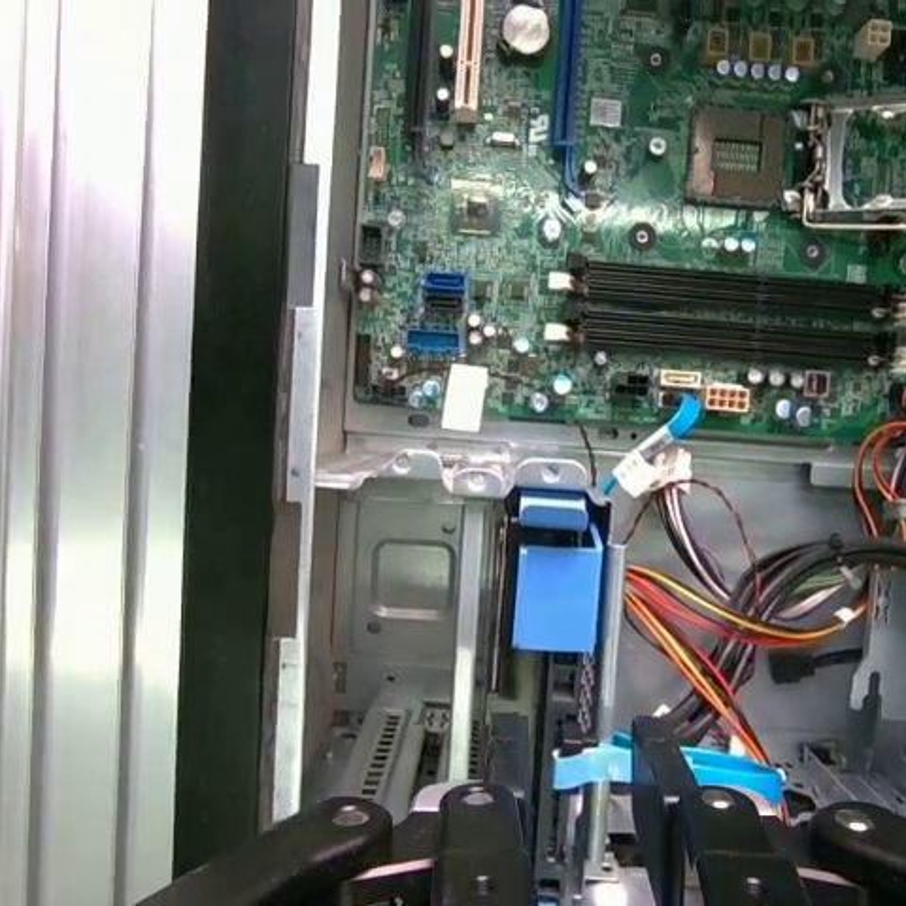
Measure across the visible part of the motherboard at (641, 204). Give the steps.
Real size ≈ 22.6 cm
Opposite edges: (362, 187), (891, 220)
Size in pixels = sqrt((891 - 362)^2 + (220 - 187)^2) = 530 px
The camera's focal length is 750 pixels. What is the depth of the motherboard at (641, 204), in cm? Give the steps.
Distance from the camera = focal length * real size / size in pixels = 750 * 22.6 / 530 = 32.0 cm
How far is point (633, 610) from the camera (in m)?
0.286
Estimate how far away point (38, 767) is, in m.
0.341
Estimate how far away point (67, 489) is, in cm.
33.5
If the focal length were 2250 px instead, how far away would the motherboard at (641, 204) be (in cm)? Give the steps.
Distance from the camera = focal length * real size / size in pixels = 2250 * 22.6 / 530 = 95.9 cm
